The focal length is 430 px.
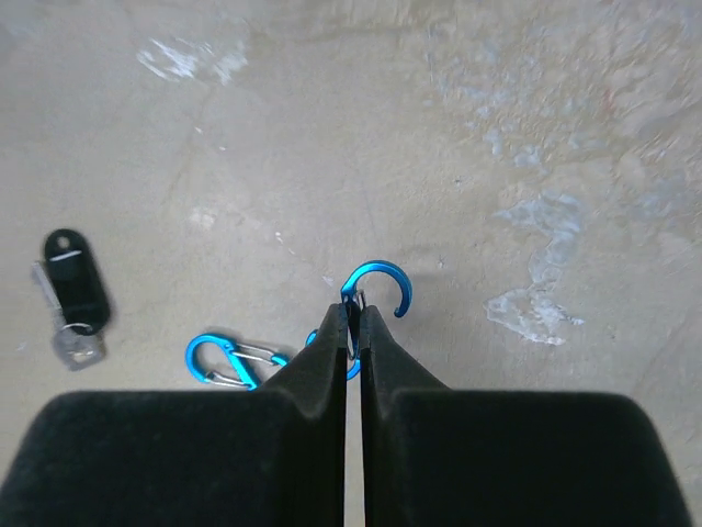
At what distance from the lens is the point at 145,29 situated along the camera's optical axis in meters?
0.170

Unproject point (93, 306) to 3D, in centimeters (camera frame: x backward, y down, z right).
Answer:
(-19.0, 1.7, -11.8)

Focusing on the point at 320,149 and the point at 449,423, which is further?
the point at 320,149

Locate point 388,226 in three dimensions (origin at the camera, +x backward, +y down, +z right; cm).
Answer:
(-17.1, -1.7, 1.2)

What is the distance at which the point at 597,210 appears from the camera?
160 mm

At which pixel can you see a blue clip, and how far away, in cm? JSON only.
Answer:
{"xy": [373, 288], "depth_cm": 17.6}

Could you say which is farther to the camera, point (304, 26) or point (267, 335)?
point (267, 335)

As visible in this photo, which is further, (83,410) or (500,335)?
(500,335)

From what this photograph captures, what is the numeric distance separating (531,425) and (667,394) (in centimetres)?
17.8

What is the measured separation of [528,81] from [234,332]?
0.504 feet

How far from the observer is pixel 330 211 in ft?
0.568

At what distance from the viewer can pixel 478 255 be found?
0.169 m

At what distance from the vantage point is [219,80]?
0.556ft

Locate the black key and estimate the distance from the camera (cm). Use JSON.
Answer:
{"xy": [72, 298], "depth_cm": 19.1}

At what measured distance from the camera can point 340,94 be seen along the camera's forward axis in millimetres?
165

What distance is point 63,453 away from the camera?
1.25 inches

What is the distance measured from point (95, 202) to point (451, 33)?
0.530 feet

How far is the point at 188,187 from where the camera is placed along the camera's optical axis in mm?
179

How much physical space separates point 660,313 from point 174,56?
0.706 feet
